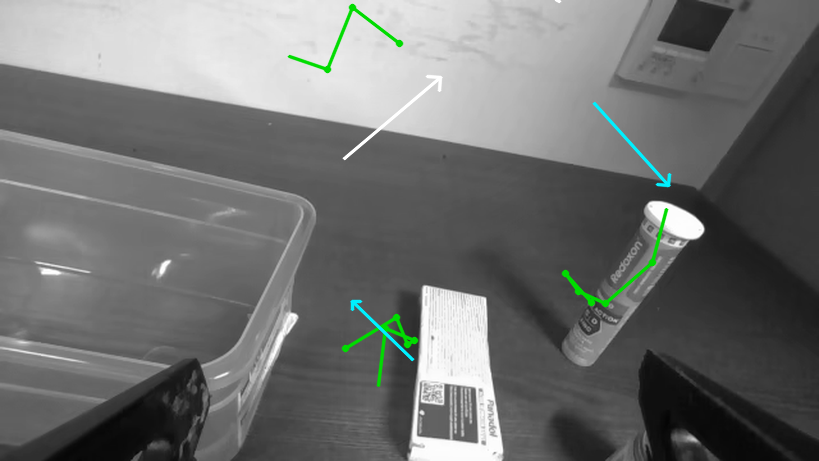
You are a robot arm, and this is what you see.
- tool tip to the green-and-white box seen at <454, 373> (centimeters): 17
